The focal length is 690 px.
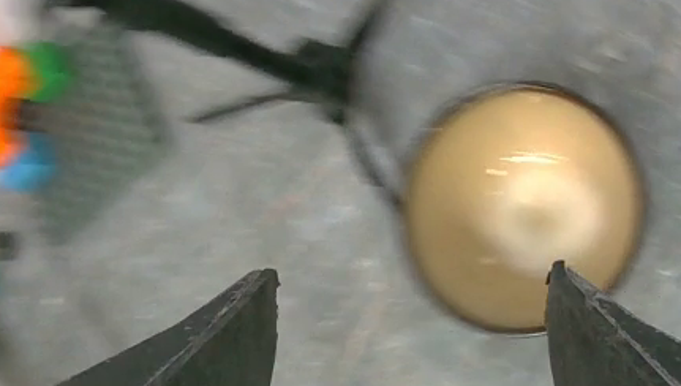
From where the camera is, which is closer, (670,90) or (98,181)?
(670,90)

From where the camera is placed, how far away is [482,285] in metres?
0.312

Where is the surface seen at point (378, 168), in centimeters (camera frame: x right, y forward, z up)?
(2.4, 40.2, 1.4)

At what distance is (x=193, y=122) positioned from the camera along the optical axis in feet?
1.583

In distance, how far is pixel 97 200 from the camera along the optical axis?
0.516m

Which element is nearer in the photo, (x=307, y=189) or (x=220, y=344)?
(x=220, y=344)

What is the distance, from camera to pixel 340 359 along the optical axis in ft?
1.318

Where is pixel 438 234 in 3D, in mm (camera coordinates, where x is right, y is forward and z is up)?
(47, 320, -20)

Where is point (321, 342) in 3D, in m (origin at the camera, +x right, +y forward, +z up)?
(-0.010, 0.410, -0.089)

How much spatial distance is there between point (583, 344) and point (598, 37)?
273 millimetres

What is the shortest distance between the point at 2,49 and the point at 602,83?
0.418 meters

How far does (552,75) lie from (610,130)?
0.084m

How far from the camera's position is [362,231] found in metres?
0.404

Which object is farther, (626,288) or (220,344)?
(626,288)

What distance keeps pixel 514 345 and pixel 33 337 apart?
0.378 meters

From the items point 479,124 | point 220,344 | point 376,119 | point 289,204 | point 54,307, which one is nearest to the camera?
point 220,344

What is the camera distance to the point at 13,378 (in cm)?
55.0

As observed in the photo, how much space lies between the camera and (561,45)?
0.353 m

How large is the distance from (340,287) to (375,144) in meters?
0.087

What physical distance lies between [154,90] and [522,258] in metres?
0.305

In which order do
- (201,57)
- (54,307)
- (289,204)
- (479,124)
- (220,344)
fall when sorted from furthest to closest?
(54,307) → (201,57) → (289,204) → (479,124) → (220,344)

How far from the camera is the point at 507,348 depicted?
35.0cm

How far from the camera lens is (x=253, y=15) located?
0.467m
